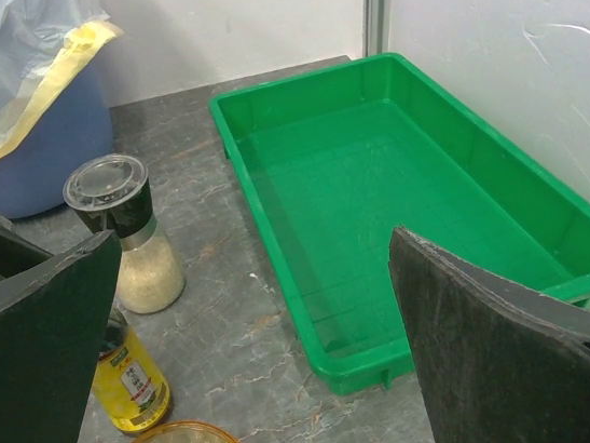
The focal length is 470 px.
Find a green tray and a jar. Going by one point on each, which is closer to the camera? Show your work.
Green tray: pixel (361, 152), depth ≈ 53.4 cm
Jar: pixel (108, 187), depth ≈ 33.4 cm
Comparison: 33.4 < 53.4
Closer: jar
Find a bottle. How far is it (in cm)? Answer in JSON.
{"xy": [129, 387], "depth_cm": 28.9}
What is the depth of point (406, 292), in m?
0.13
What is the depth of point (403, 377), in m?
0.34
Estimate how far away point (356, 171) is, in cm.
51.1
